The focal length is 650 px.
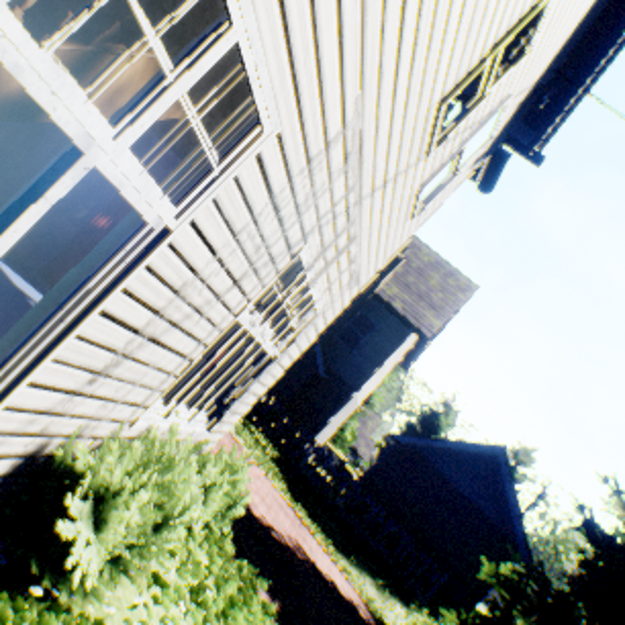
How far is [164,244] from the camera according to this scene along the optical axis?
3269 millimetres

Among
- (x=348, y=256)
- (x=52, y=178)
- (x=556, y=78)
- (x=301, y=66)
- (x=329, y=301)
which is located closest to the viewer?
(x=52, y=178)

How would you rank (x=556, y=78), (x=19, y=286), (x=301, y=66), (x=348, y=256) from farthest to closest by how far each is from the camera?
(x=19, y=286), (x=556, y=78), (x=348, y=256), (x=301, y=66)

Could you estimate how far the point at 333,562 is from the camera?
62.3 ft

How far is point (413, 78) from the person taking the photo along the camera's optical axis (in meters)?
4.55

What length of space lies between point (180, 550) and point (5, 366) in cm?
417

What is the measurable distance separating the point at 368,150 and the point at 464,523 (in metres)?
23.2

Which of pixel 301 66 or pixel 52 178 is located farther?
pixel 301 66

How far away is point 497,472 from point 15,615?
24.3 metres

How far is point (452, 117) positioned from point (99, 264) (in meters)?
4.41

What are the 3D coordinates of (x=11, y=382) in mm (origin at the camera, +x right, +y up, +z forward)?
(-1493, -338, 3149)

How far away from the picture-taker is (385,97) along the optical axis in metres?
4.35

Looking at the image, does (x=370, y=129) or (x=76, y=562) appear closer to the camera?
(x=76, y=562)

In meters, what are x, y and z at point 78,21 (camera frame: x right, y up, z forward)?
(-0.69, 0.86, 1.74)

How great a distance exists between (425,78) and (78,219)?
7.79 metres

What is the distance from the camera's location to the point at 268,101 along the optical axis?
302cm

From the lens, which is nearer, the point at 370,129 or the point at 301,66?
the point at 301,66

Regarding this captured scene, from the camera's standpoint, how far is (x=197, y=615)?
5.68 metres

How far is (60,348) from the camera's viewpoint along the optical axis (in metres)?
3.20

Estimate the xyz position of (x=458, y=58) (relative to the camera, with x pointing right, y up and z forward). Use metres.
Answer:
(1.13, 2.00, 5.05)

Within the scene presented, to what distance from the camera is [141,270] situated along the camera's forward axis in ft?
10.9

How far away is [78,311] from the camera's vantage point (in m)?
3.19

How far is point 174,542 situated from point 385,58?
5321 mm
